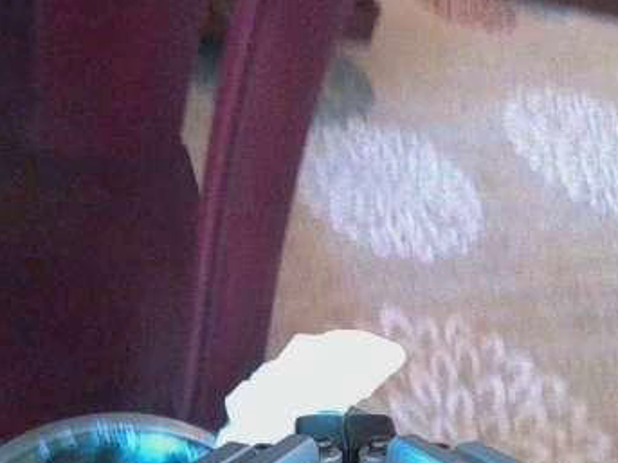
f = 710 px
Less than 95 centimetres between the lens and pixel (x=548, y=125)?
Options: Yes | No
No
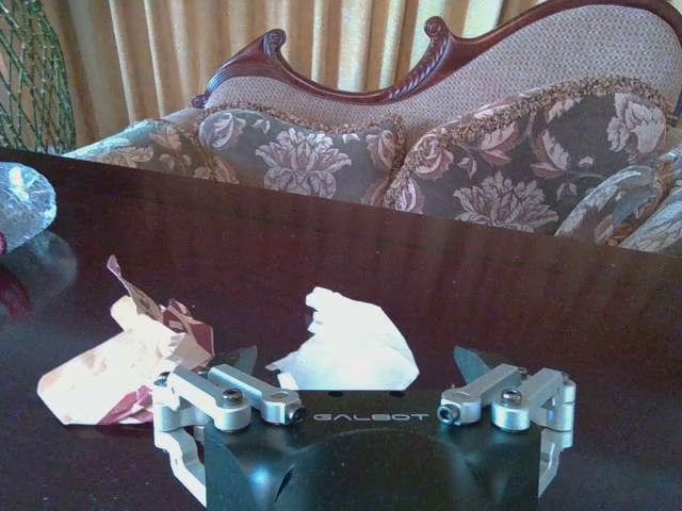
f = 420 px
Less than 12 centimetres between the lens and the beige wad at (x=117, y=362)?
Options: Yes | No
No
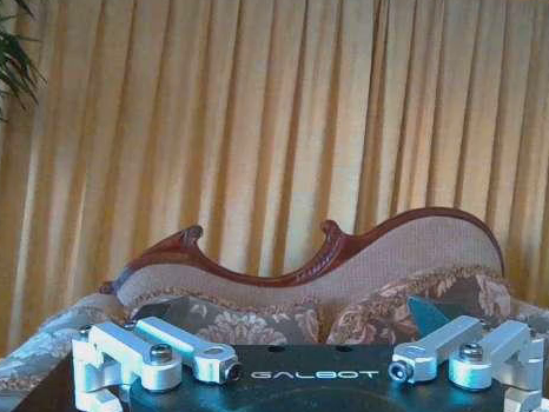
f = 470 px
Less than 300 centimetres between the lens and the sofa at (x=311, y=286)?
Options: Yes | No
Yes
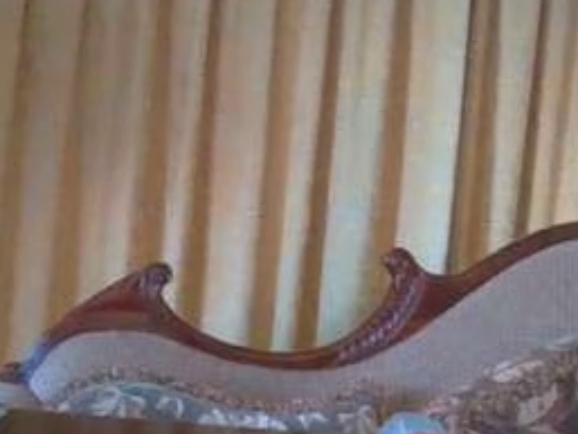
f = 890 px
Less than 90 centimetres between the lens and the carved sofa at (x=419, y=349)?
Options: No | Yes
No
